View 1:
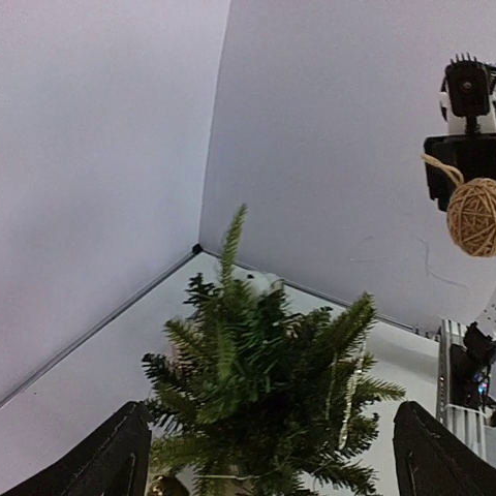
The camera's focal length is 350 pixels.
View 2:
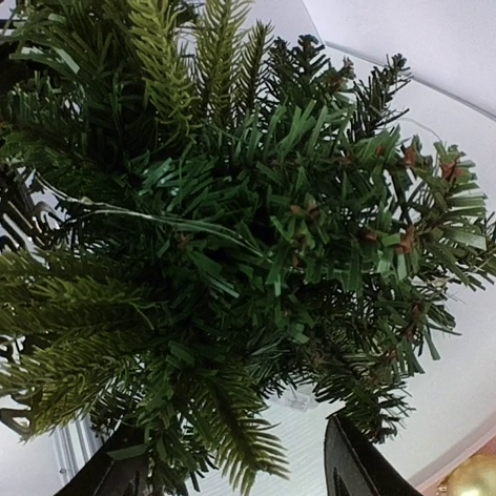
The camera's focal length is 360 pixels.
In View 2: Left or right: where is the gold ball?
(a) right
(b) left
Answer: a
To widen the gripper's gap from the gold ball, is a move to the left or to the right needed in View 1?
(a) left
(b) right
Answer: a
